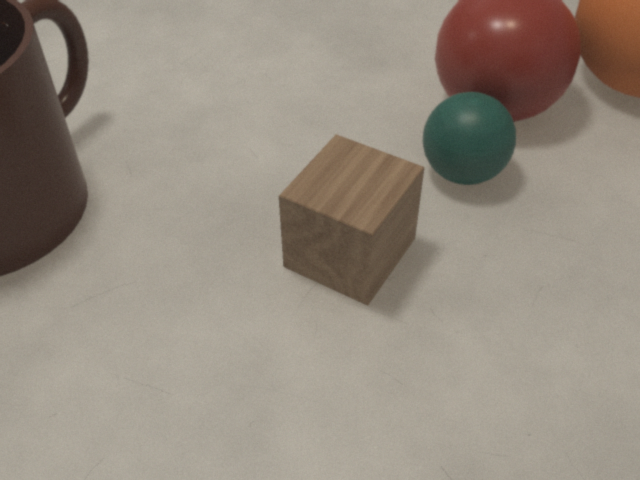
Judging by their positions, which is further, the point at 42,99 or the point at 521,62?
the point at 521,62

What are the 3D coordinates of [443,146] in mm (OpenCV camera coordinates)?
(55, -42, 320)

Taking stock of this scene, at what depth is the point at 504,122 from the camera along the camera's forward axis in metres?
0.318

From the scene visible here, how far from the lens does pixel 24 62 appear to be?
0.885ft

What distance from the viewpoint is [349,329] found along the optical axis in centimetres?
28.8

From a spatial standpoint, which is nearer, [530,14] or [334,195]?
[334,195]

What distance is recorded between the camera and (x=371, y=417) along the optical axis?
261mm

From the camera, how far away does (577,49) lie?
13.54 inches

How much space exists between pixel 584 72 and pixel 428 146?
13.9 cm

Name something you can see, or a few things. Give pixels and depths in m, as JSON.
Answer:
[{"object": "mug", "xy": [38, 134], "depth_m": 0.286}]

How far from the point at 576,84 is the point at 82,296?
0.933 ft

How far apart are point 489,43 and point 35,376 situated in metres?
0.242

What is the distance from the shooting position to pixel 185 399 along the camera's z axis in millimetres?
267

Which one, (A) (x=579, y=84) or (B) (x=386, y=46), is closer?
(A) (x=579, y=84)

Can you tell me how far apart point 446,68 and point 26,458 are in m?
0.252

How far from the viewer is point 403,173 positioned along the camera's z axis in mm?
287

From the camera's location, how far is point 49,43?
0.434m

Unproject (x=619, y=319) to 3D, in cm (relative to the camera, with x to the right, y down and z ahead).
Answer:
(12.1, 3.2, 29.0)
